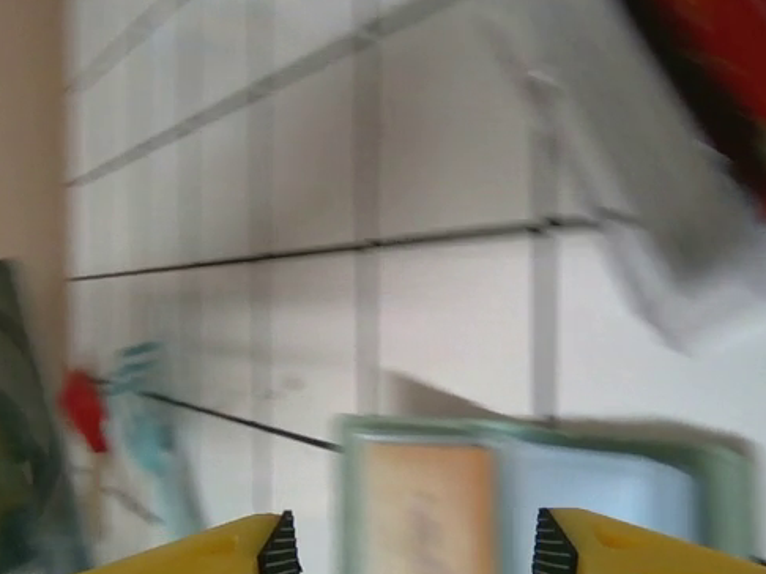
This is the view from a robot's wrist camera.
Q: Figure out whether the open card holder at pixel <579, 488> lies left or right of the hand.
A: right
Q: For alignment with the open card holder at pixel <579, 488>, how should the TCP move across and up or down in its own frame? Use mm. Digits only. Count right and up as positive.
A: [58, -75]
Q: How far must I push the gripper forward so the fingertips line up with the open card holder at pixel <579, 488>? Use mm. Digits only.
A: 95
